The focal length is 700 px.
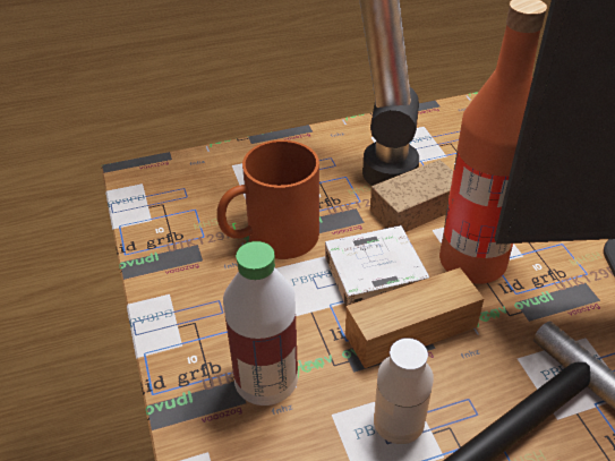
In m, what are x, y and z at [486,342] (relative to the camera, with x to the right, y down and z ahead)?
(0.179, 0.112, 0.699)

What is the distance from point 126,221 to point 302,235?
219 millimetres

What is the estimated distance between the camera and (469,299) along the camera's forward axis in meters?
0.683

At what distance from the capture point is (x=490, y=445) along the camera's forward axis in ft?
1.938

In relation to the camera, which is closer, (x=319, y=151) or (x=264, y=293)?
(x=264, y=293)

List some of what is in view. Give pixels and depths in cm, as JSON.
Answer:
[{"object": "box", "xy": [412, 196], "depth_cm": 80.3}, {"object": "bottle", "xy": [262, 327], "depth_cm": 57.3}, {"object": "block", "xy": [412, 315], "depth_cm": 66.9}]

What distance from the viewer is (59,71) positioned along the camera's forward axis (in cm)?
269.0

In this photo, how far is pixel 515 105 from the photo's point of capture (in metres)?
0.616

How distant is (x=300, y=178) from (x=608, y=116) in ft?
1.132

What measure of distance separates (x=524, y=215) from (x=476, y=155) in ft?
0.234

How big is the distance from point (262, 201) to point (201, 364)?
17.7cm

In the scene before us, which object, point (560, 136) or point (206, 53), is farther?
point (206, 53)

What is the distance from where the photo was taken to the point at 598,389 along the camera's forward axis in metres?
0.639

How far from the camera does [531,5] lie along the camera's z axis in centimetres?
57.7

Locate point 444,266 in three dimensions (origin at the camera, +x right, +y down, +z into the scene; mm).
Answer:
(151, 40, 772)

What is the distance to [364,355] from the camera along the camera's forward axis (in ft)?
2.195

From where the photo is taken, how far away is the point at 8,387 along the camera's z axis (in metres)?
1.667
